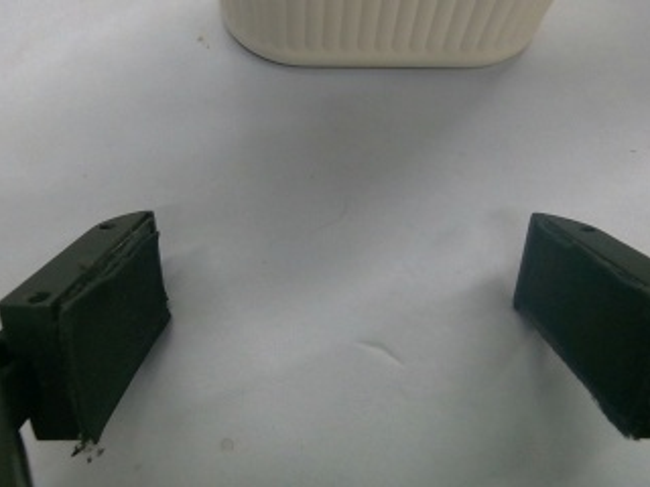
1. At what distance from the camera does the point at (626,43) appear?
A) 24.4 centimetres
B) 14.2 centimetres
B
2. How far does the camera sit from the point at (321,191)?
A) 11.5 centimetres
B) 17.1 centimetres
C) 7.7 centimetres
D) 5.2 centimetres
A
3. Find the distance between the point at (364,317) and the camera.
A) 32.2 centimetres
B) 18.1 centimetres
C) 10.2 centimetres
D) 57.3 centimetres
C
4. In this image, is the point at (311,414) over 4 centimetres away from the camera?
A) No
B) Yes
B
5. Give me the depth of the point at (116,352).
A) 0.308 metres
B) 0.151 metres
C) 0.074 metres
C
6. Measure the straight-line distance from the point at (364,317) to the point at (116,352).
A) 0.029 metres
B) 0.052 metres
B
